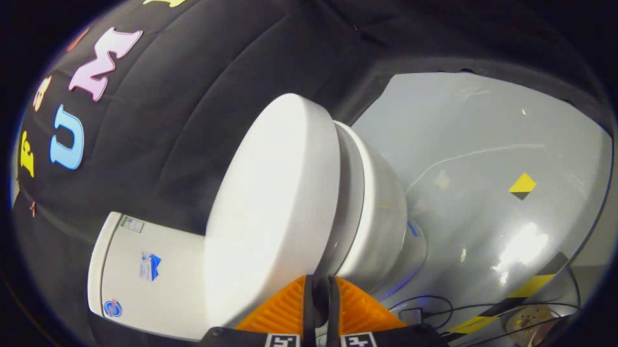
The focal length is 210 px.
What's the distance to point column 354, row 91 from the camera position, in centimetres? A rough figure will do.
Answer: ~86 cm
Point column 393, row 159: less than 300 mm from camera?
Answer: no
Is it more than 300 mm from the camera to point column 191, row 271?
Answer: yes
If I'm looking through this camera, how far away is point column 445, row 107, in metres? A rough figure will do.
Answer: ~0.48 m
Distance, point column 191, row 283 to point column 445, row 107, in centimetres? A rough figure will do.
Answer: ~82 cm
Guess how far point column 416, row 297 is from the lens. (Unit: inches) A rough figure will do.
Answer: ~11 in
